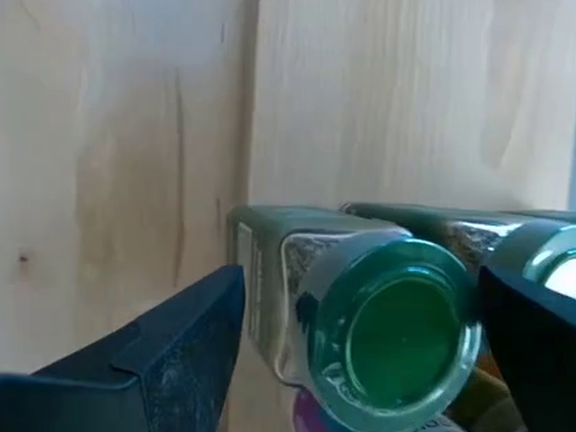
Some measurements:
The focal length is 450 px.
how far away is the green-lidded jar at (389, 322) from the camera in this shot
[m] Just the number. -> 0.094
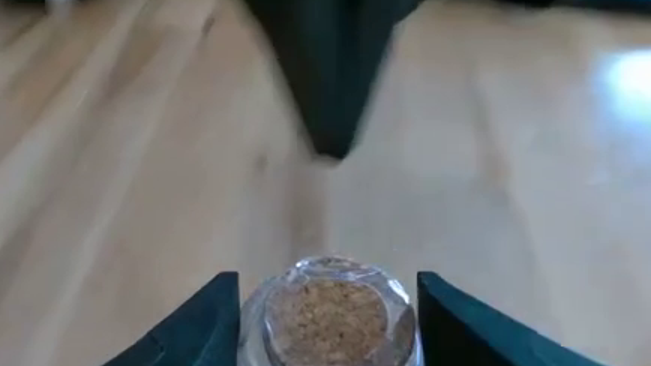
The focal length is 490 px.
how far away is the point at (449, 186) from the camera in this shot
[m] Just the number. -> 0.232
